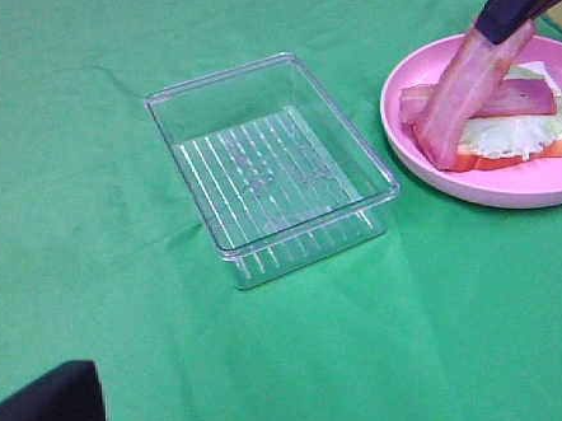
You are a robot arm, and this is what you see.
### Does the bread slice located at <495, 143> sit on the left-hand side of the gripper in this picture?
Nope.

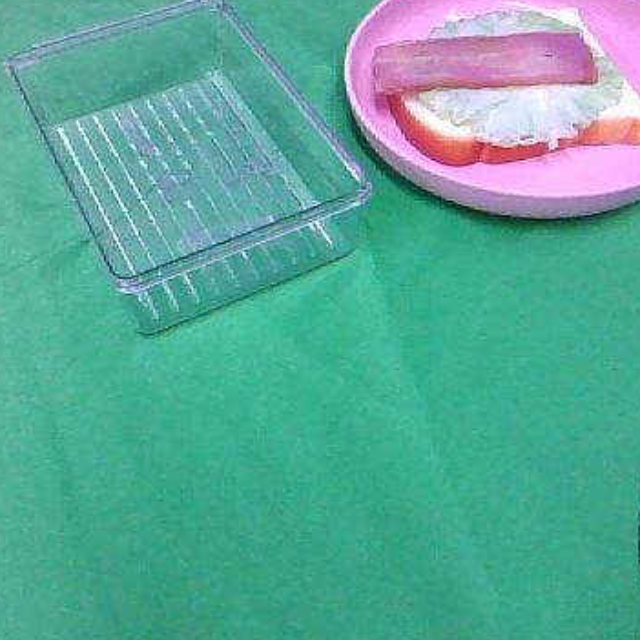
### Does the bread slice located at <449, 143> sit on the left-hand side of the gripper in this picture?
Nope.

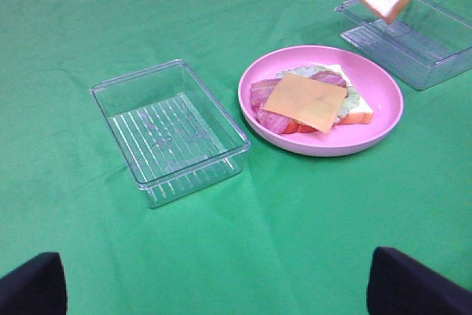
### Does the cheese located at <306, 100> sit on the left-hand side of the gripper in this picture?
Nope.

